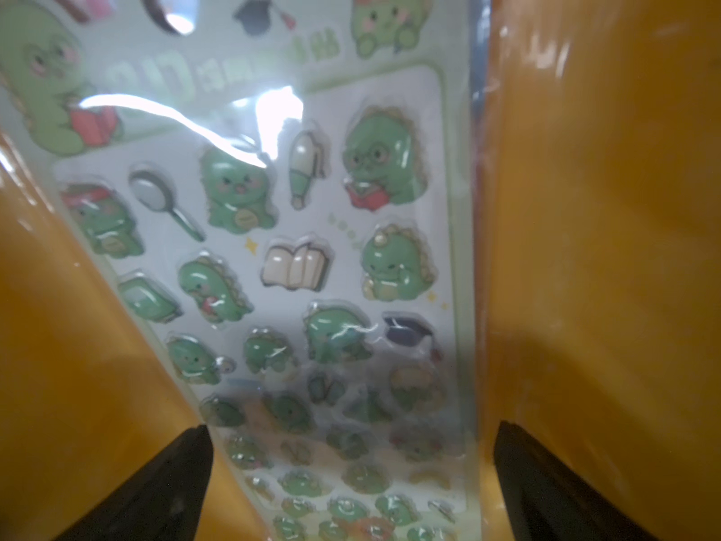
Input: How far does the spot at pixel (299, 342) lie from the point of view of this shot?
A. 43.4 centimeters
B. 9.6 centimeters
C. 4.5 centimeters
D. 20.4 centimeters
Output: B
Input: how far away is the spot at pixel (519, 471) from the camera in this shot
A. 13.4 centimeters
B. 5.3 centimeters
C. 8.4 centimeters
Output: C
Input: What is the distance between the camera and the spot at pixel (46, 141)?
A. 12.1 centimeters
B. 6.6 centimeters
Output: B
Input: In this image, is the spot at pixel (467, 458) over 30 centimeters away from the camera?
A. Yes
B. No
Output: B
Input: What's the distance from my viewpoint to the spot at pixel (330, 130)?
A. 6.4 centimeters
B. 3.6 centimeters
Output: A
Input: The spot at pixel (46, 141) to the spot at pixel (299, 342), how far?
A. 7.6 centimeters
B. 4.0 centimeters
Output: A
